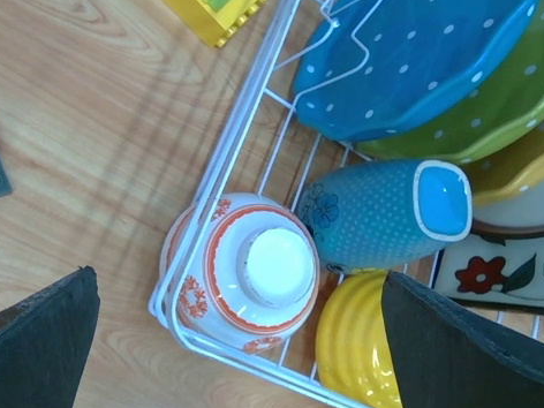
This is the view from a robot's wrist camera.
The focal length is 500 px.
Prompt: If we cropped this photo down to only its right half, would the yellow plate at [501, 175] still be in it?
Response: yes

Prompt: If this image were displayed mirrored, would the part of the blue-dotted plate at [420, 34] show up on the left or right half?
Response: left

